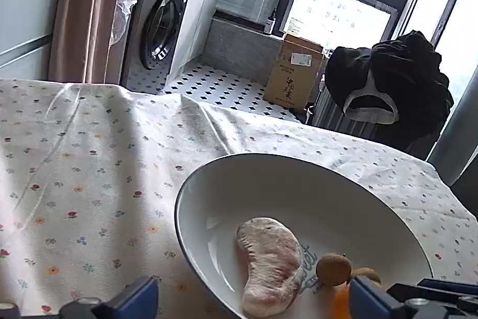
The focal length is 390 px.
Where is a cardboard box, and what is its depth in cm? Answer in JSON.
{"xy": [294, 69], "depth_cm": 241.3}
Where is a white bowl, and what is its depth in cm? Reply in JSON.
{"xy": [203, 176], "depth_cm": 30.0}
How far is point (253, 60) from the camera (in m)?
2.726
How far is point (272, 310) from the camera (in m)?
0.239
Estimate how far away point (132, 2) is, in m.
1.275
